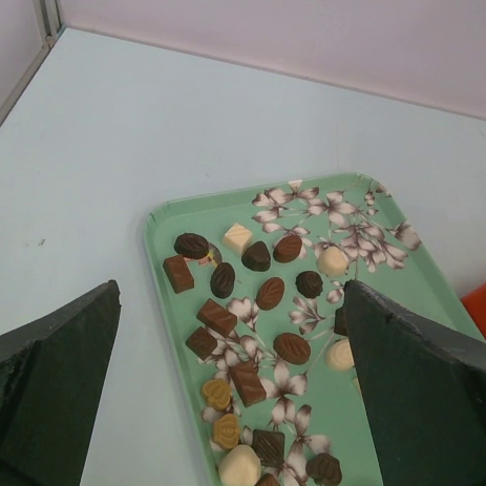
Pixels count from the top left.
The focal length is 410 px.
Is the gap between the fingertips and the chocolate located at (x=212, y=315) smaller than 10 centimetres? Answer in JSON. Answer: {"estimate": false}
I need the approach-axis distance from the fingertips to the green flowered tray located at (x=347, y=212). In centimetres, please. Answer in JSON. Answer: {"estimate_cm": 26.4}
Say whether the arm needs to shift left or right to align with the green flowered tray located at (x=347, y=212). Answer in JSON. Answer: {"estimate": "right"}
